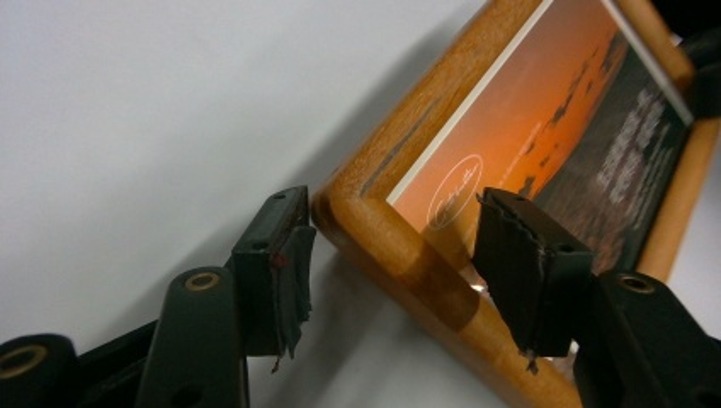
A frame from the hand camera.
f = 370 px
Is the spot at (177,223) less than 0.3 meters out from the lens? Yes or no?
Yes.
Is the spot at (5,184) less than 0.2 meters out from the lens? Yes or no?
Yes.
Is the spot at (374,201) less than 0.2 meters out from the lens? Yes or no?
Yes.
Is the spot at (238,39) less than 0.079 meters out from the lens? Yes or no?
No.
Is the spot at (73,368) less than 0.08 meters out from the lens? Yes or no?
Yes.
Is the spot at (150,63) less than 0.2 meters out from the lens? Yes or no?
Yes.
